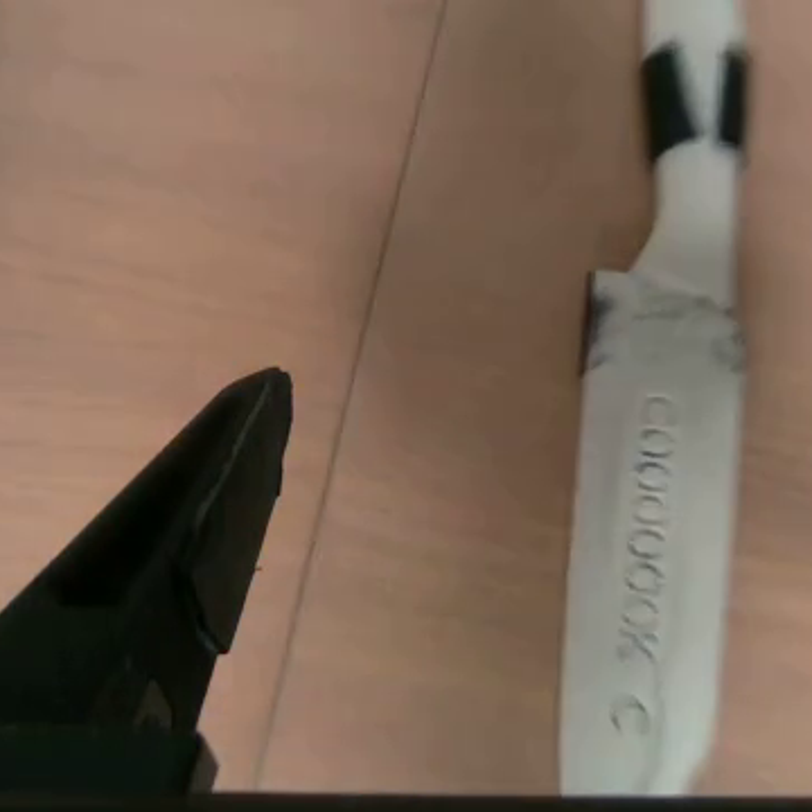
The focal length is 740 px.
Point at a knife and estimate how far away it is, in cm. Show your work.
Position in the image: (668, 562)
Endpoints: (582, 392), (740, 404)
Size in the image = √((740 - 582)² + (404 - 392)²) = 158 px
True size ≈ 4.5 cm
Depth = focal length · true size / size in the image = 740 · 4.5 / 158 = 21.1 cm
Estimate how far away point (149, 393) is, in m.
0.221
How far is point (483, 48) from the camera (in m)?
0.247
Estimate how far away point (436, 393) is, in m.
0.220
